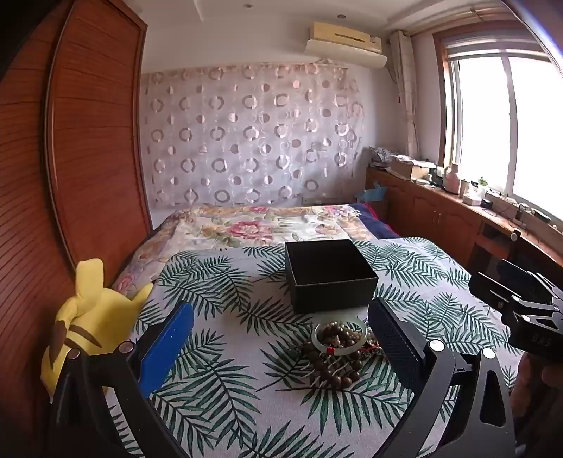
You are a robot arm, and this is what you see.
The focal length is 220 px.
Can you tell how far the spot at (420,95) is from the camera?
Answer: ~5.0 feet.
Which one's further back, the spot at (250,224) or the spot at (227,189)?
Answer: The spot at (227,189).
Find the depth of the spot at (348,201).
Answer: ~7.6 feet.
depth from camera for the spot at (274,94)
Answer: ~5.8 feet.
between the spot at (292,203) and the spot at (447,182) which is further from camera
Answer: The spot at (292,203).
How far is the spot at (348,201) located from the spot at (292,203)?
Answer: ~2.1 feet.
